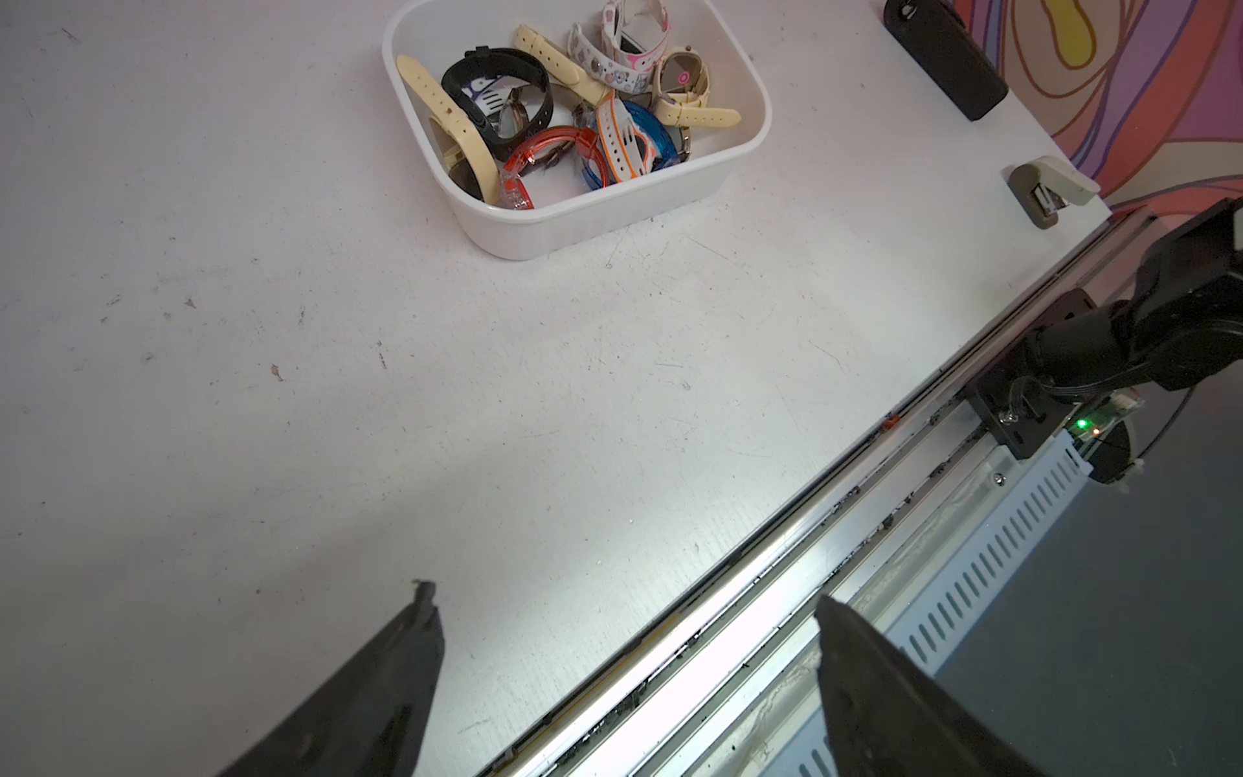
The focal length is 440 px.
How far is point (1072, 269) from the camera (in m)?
0.44
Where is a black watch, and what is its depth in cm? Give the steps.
Location: (485, 63)
Edges: (474, 50), (534, 133)
Span in the image = sqrt((534 - 474)^2 + (133 - 50)^2) = 102 px
Physical span ≈ 6.8 cm
Distance from the camera = focal length * physical span / span in the image = 440 * 6.8 / 102 = 29.3 cm
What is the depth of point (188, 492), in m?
0.23
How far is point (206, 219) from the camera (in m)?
0.27
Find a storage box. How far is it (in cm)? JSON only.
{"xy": [434, 30], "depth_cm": 27.5}
